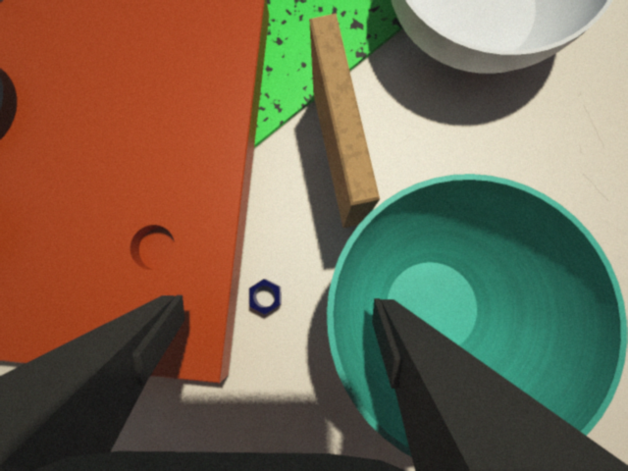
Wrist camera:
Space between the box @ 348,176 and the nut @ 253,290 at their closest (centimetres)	4 centimetres
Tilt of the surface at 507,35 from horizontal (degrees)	0°
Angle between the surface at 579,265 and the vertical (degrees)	18°
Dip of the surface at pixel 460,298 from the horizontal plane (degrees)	0°
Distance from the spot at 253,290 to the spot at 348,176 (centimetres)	7 centimetres
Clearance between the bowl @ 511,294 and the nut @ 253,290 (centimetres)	3 centimetres
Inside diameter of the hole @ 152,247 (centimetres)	2 centimetres
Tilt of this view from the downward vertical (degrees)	7°
